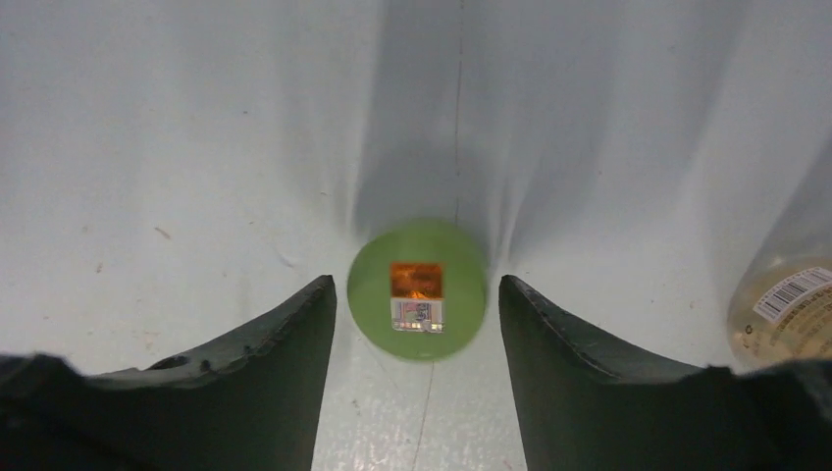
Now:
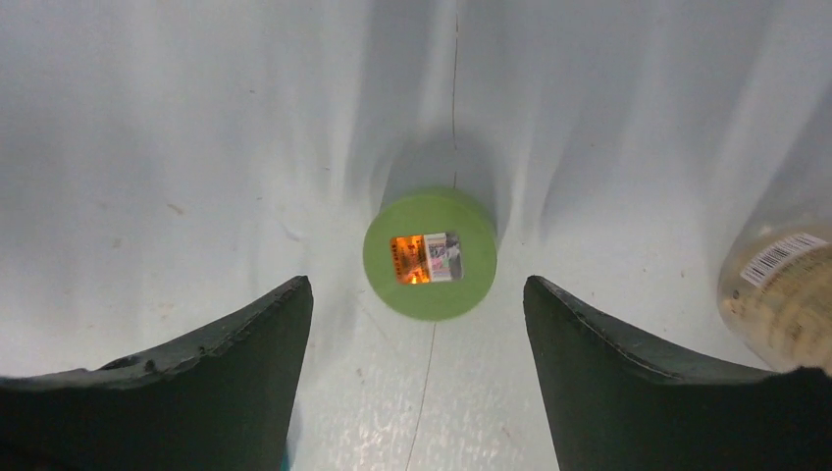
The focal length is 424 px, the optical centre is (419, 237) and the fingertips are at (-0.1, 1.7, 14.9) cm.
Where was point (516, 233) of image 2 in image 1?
[510, 260]
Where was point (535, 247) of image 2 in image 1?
[530, 274]
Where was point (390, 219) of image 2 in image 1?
[381, 247]
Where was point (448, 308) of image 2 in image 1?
[445, 341]
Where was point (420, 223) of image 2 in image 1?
[411, 253]
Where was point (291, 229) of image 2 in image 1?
[285, 255]
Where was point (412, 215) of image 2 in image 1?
[404, 244]
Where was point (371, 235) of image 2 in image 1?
[360, 265]
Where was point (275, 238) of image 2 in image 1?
[267, 264]
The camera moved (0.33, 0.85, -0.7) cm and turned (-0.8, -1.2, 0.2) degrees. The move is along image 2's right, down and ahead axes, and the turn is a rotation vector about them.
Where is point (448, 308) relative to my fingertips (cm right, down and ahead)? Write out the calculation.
Same point in image 1: (445, 341)
Lens distortion: small
Without the rotation = (445, 341) rotated by (0.8, 1.2, -0.2) degrees = (454, 335)
Disparity in y = 335 - 308 = 27 px
Pixels from centre = 335 - 237 = 98 px
Depth = (focal length · move down - pixels from centre · move ahead) / disparity = (424 · 0.85 - 98 · (-0.7)) / 27 = (360.4 - (-68.6)) / 27 = 429 / 27 = 15.9 cm
Right of the camera = (x - centre x) · depth / focal length = (448 - 419) · 15.9 / 424 = 1.1 cm
Down from the camera = (y - centre y) · depth / focal length = (308 - 237) · 15.9 / 424 = 2.7 cm
Offset = (right, down, depth) - fingertips = (1.1, 2.7, 15.9) - (-0.1, 1.7, 14.9) = (1.2, 1.0, 1.0) cm
Between the fingers? maybe
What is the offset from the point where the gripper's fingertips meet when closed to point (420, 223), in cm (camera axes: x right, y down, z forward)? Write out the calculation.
Same point in image 1: (411, 253)
Lens distortion: small
Without the rotation = (411, 253) rotated by (0.8, 1.2, -0.2) degrees = (420, 247)
Disparity in y = 247 - 223 = 24 px
Pixels from centre = 247 - 237 = 10 px
Depth = (focal length · move down - pixels from centre · move ahead) / disparity = (424 · 0.85 - 10 · (-0.7)) / 24 = (360.4 - (-7)) / 24 = 367.4 / 24 = 15.3 cm
Right of the camera = (x - centre x) · depth / focal length = (420 - 419) · 15.3 / 424 = 0.0 cm
Down from the camera = (y - centre y) · depth / focal length = (223 - 237) · 15.3 / 424 = -0.5 cm
Offset = (right, down, depth) - fingertips = (0.0, -0.5, 15.3) - (-0.1, 1.7, 14.9) = (0.1, -2.2, 0.4) cm
Between the fingers? no
